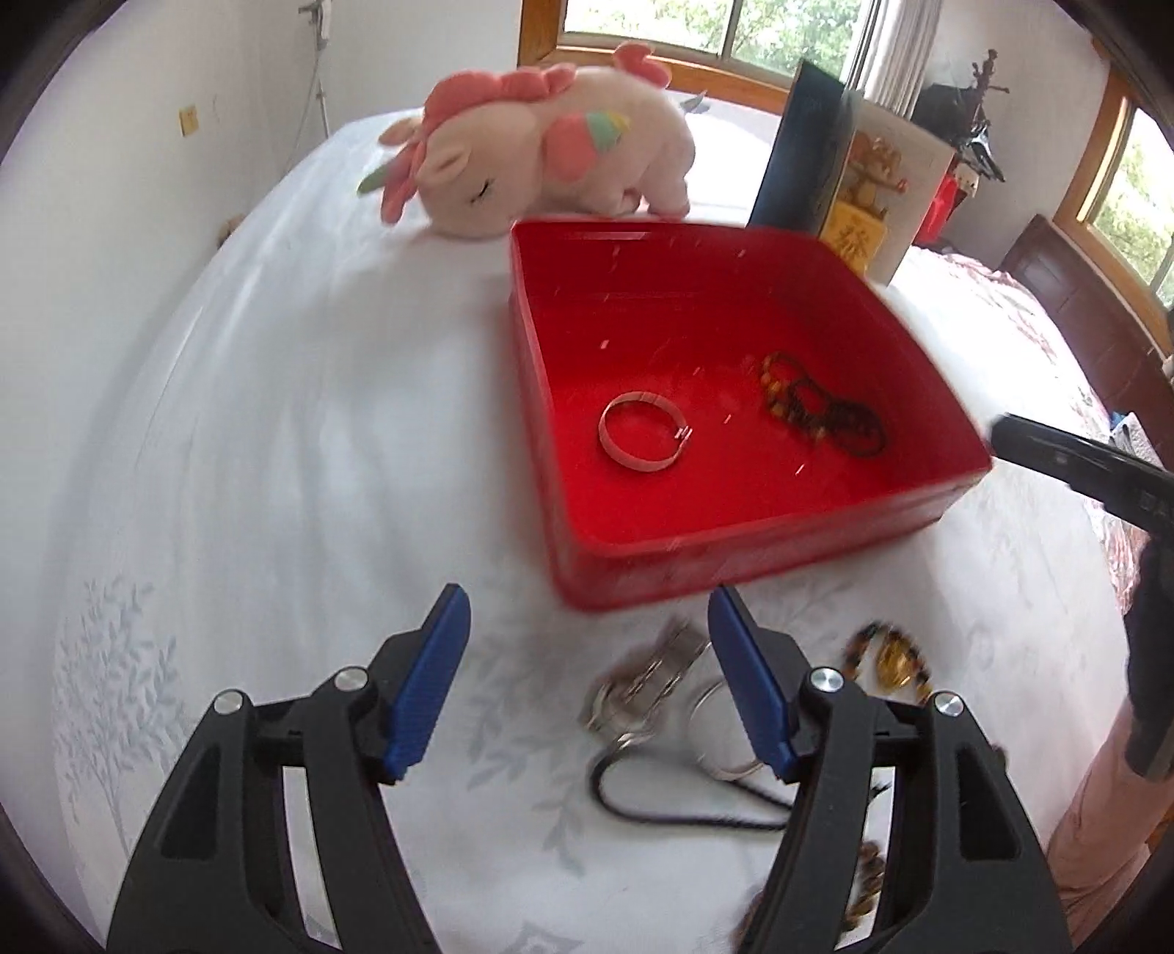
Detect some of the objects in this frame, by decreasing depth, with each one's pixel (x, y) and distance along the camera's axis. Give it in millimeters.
- red plastic tray: [689, 315]; 316 mm
- pink unicorn plush toy: [486, 152]; 268 mm
- beaded bracelet: [899, 663]; 183 mm
- black cord necklace: [610, 757]; 160 mm

